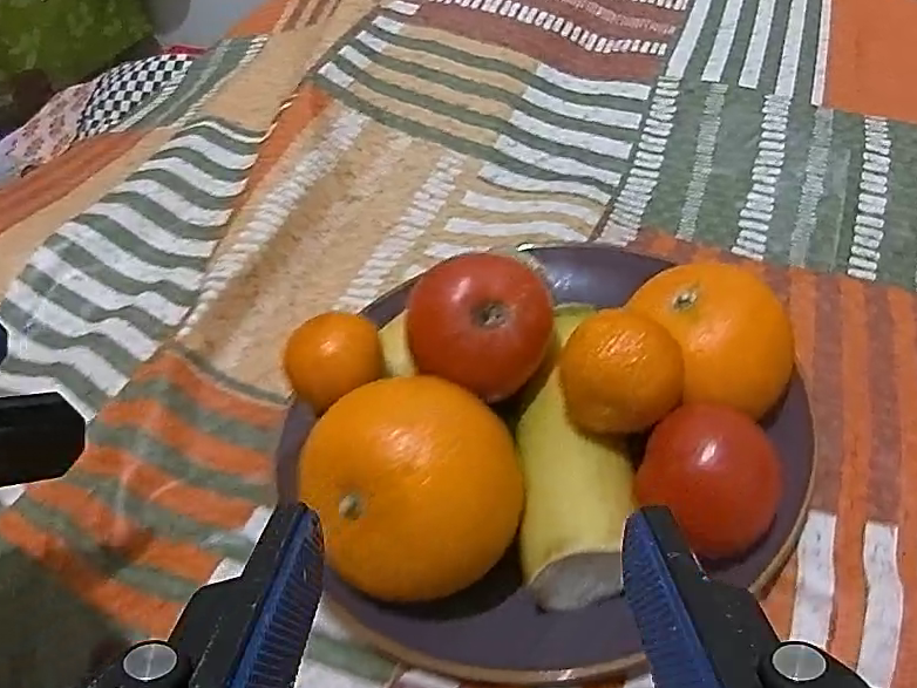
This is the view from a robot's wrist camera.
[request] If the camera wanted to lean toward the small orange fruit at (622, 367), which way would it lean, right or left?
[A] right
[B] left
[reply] A
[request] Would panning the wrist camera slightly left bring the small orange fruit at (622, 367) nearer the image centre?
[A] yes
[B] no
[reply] B
